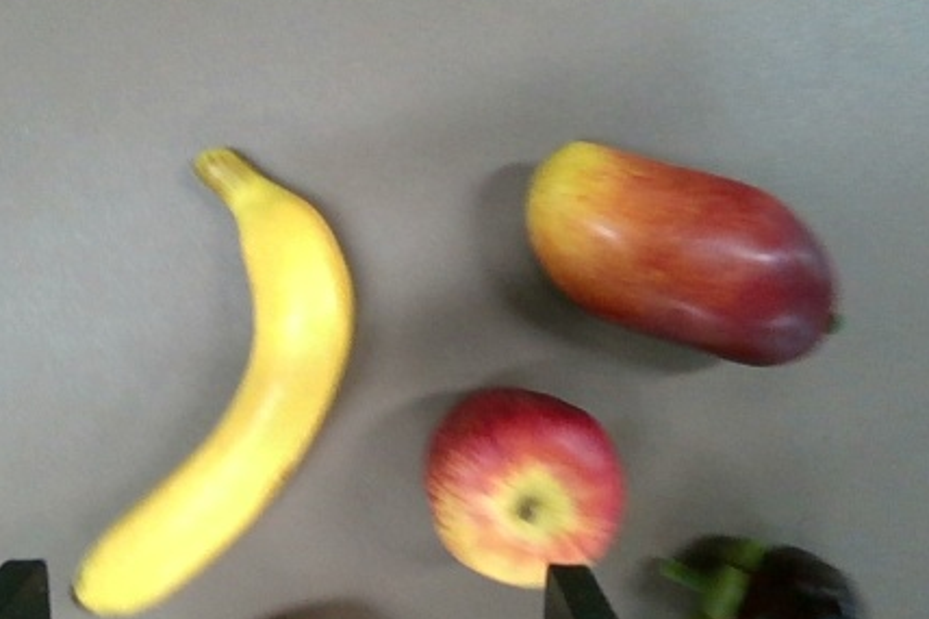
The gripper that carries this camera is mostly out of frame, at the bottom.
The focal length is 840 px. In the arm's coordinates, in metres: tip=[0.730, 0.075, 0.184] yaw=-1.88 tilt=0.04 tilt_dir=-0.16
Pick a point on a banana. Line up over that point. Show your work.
Banana: pixel (246, 400)
Spot straight below the gripper: (329, 416)
Offset right in the image ≈ -0.031 m
Offset up in the image ≈ 0.013 m
Image right, in the arm's axes = (cos(yaw), sin(yaw)) = (cos(-1.88), sin(-1.88)) = (-0.304, -0.953)
Image up, in the arm's axes = (-sin(yaw), cos(yaw)) = (0.953, -0.304)
Move = offset right · image right + offset up · image up = -0.031 · (-0.304, -0.953) + 0.013 · (0.953, -0.304) = (0.022, 0.026) m
Goal = tip + move = (0.730, 0.075) + (0.022, 0.026) = (0.752, 0.101) m
Distance to move = √(0.022² + 0.026²) = 0.034 m
Lined up before moving (within 0.02 m)? 0.034 ≥ 0.02, so no
